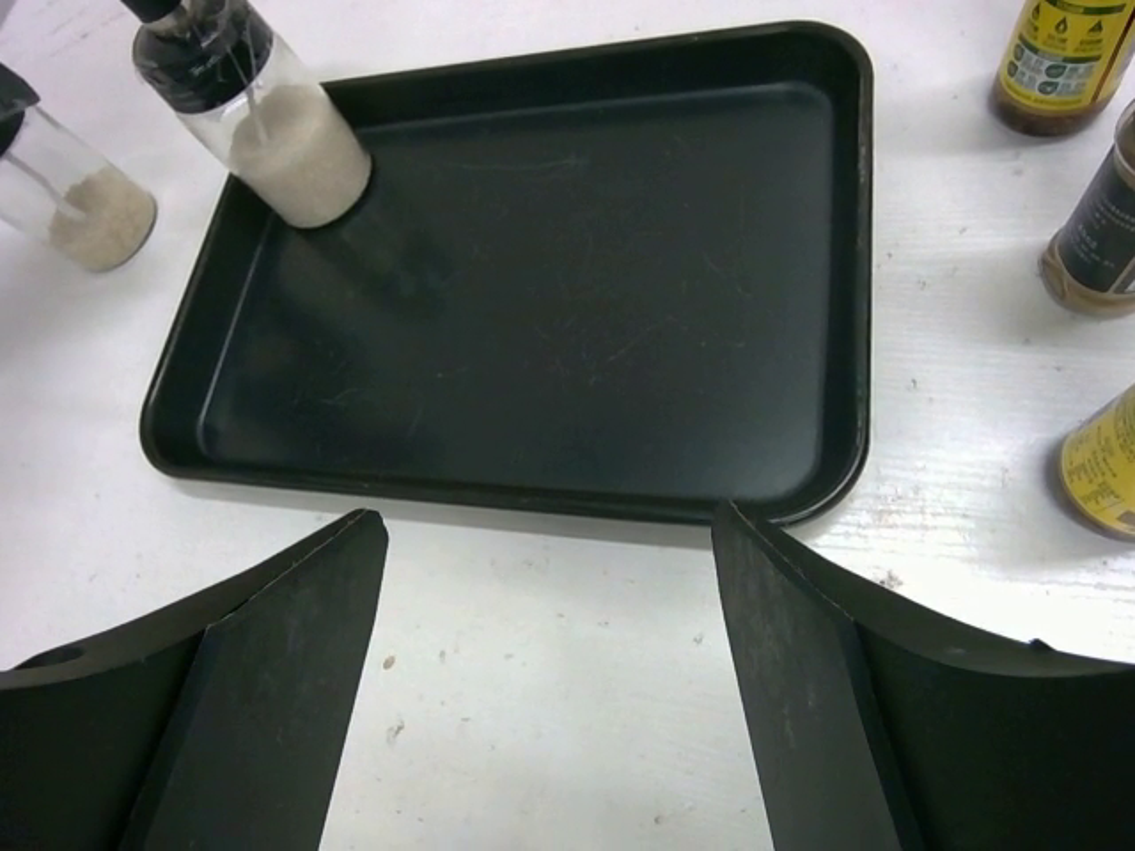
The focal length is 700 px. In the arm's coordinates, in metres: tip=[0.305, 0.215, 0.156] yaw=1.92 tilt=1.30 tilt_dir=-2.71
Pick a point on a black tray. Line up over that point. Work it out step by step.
Black tray: at (589, 300)
Where the gripper would land: (664, 618)
Error right in the picture ≈ -0.024 m
Error up in the picture ≈ 0.146 m
Picture right, in the arm's axes = (cos(yaw), sin(yaw)) = (cos(1.92), sin(1.92)) = (-0.342, 0.940)
Picture up, in the arm's axes = (-sin(yaw), cos(yaw)) = (-0.940, -0.342)
Move = error right × picture right + error up × picture up = -0.024 × (-0.342, 0.940) + 0.146 × (-0.940, -0.342) = (-0.129, -0.072) m
New position = tip + move = (0.305, 0.215) + (-0.129, -0.072) = (0.176, 0.143) m
Distance to move = √((-0.129)² + (-0.072)²) = 0.148 m
Lined up already (within 0.02 m)? 0.148 ≥ 0.02, so no
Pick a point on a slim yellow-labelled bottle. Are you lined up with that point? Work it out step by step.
Slim yellow-labelled bottle: at (1066, 61)
Where the gripper would land: (664, 618)
Error right in the picture ≈ 0.174 m
Error up in the picture ≈ 0.186 m
Picture right, in the arm's axes = (cos(yaw), sin(yaw)) = (cos(1.92), sin(1.92)) = (-0.342, 0.940)
Picture up, in the arm's axes = (-sin(yaw), cos(yaw)) = (-0.940, -0.342)
Move = error right × picture right + error up × picture up = 0.174 × (-0.342, 0.940) + 0.186 × (-0.940, -0.342) = (-0.234, 0.100) m
New position = tip + move = (0.305, 0.215) + (-0.234, 0.100) = (0.071, 0.315) m
Distance to move = √((-0.234)² + 0.100²) = 0.254 m
Lined up (within 0.02 m)? 0.254 ≥ 0.02, so no
